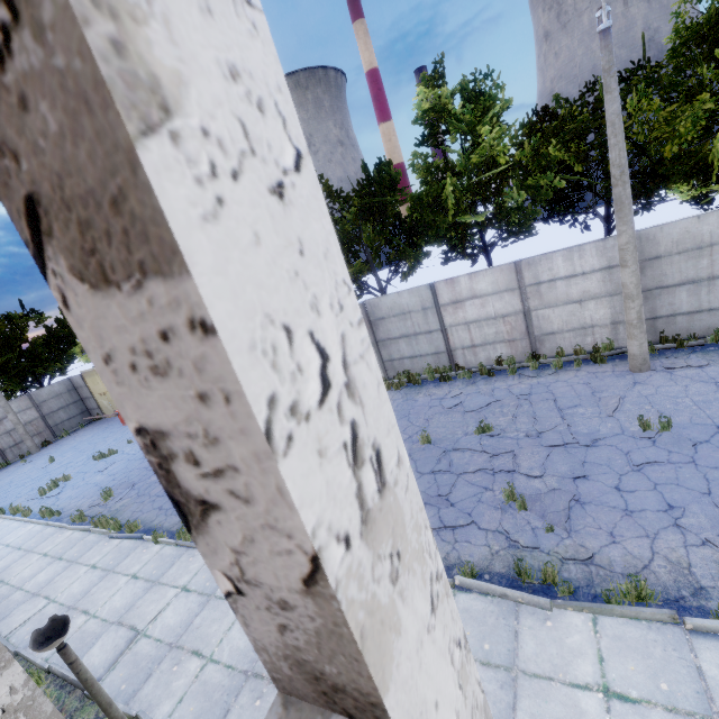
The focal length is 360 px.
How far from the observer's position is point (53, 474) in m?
18.7

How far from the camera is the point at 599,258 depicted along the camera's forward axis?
11.3 m

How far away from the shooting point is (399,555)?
78 cm

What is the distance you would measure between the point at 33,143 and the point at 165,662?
895 cm

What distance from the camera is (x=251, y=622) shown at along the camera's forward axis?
729mm

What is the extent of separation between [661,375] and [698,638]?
746cm

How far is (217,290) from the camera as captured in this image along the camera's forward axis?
0.45 meters

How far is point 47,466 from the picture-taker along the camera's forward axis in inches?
803

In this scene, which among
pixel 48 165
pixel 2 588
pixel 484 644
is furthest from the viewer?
pixel 2 588

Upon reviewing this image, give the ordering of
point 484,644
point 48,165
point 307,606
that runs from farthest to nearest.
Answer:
point 484,644 → point 307,606 → point 48,165

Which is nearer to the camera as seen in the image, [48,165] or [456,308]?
[48,165]

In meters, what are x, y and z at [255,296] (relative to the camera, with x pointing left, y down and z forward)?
(0.15, -0.09, 0.51)

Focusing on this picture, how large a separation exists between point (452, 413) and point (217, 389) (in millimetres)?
11500

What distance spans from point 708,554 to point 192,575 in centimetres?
984

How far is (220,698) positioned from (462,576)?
4279mm

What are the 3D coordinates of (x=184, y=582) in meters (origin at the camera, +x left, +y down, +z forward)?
(4.03, 5.14, 8.29)

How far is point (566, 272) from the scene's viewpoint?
1180cm

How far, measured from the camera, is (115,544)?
10.7 m

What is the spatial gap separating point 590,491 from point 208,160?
8626mm

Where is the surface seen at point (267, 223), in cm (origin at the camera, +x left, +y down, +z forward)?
(14, -21, 56)

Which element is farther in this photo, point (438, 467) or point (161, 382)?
point (438, 467)

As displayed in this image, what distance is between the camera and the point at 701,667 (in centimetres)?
424

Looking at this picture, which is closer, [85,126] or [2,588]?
[85,126]
